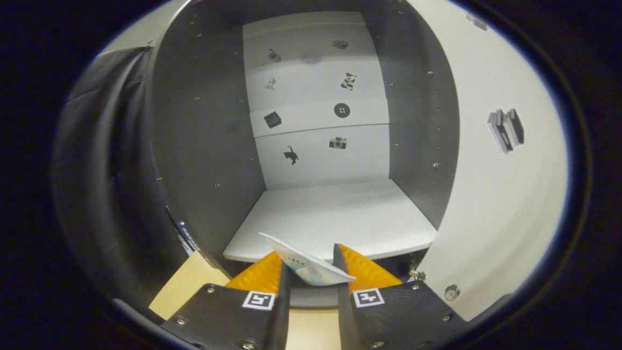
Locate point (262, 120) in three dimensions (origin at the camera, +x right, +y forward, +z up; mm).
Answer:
(-121, 414, 157)

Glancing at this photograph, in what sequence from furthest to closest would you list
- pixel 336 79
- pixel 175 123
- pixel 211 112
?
pixel 336 79 → pixel 211 112 → pixel 175 123

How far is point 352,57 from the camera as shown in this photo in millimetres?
345

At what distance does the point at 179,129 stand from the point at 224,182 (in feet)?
0.450

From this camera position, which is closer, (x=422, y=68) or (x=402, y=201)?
(x=422, y=68)

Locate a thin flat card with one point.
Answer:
(305, 263)

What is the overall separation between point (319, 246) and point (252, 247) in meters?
0.108

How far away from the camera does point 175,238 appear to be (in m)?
0.674

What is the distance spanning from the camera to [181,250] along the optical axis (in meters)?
0.689

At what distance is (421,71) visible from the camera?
0.185 meters

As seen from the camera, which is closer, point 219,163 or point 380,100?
point 219,163

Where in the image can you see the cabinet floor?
(337, 220)

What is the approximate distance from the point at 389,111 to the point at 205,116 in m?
0.394

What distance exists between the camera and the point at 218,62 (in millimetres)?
243

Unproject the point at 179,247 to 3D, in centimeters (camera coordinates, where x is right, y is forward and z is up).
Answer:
(-72.0, 68.5, -44.5)

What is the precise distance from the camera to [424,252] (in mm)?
214

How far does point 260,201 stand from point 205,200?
0.611 ft

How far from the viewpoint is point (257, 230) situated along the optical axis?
11.62 inches

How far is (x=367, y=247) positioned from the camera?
0.742 ft
